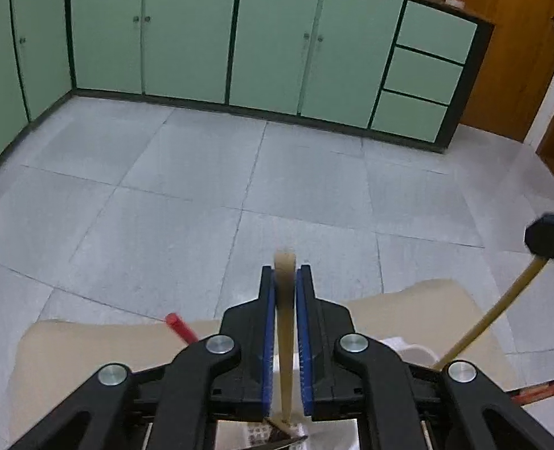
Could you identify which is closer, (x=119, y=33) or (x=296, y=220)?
(x=296, y=220)

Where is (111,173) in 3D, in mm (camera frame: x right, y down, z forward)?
(-668, -194, 1289)

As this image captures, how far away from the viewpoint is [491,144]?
1.985 meters

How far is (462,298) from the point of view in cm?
43.9

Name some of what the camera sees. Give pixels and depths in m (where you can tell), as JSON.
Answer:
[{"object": "white utensil holder", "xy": [329, 448], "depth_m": 0.279}, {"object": "wooden chopstick", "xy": [284, 345]}, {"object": "grey tiled floor", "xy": [228, 185], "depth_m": 1.339}, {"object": "tan cardboard-covered table", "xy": [85, 356], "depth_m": 0.312}]

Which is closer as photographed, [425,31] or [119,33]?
[425,31]

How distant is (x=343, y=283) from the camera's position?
1.084 meters

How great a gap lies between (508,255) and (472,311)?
43.08 inches

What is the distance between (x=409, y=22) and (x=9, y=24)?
1780 mm

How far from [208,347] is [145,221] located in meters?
1.145

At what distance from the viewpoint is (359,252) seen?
118.5 cm

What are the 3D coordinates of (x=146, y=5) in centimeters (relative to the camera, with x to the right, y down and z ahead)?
(-63.5, -101.9, 133.1)

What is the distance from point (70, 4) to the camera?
131.1cm

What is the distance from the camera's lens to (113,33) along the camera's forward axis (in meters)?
1.441

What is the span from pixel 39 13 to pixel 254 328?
1.834 metres

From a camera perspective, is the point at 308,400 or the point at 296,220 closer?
the point at 308,400

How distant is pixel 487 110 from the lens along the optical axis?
2.047 metres

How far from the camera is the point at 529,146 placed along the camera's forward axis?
2122 millimetres
